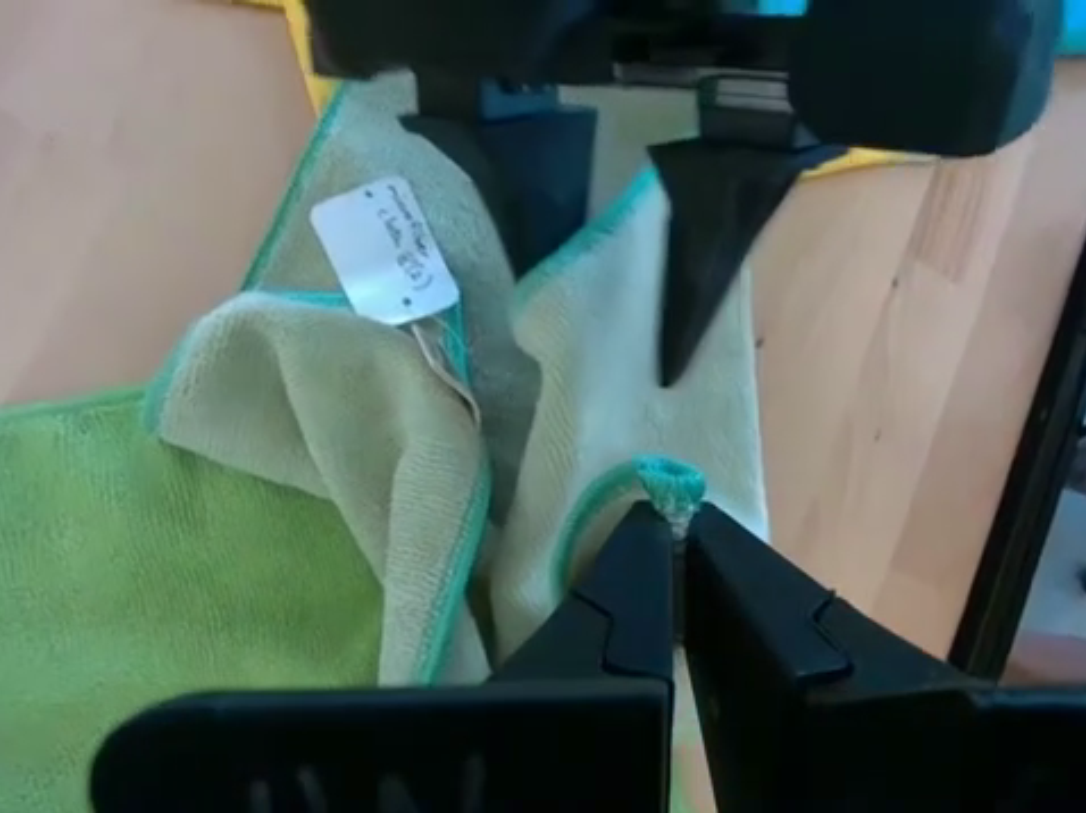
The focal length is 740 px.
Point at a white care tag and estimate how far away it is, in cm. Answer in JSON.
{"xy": [385, 250], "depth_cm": 26.2}
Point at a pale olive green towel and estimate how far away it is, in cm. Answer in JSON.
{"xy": [360, 443], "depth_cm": 23.6}
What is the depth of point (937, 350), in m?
0.334
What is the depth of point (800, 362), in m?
0.314
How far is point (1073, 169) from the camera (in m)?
0.361
